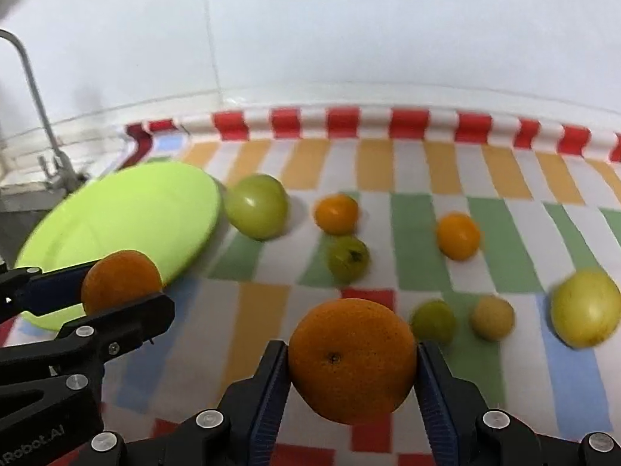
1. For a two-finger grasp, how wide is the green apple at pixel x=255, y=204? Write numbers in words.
two inches
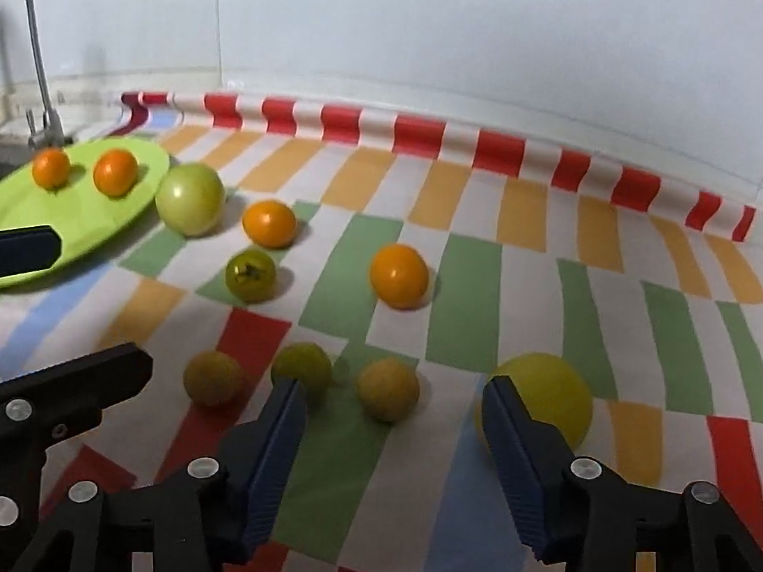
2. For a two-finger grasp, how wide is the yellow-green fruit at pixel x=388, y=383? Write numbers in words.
one inch
